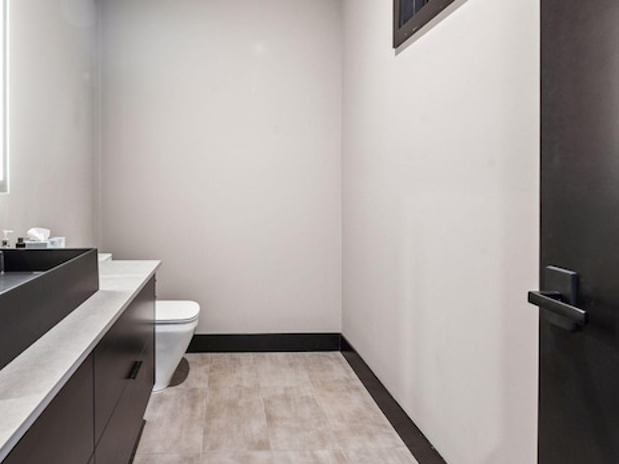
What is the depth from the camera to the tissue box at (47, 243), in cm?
206.9
